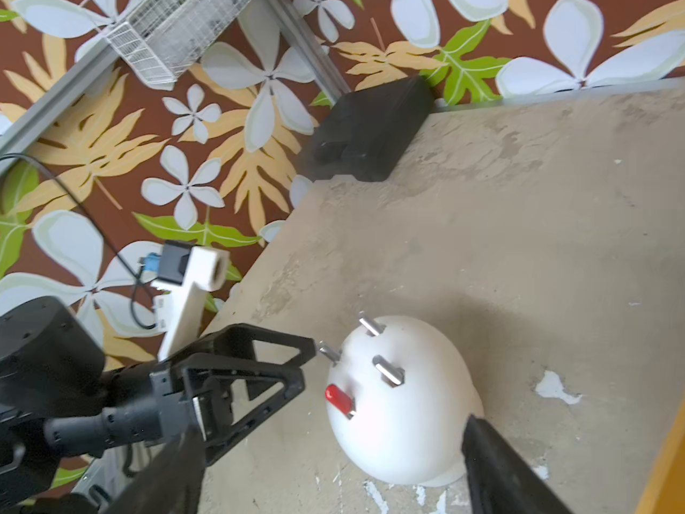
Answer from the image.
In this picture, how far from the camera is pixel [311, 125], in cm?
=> ~80.4 cm
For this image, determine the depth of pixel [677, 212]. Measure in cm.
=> ~31.2 cm
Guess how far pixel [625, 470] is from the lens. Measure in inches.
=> ~9.8 in
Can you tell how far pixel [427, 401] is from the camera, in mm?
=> ~253 mm
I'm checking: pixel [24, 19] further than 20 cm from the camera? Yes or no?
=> Yes
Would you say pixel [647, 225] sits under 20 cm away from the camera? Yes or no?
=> No
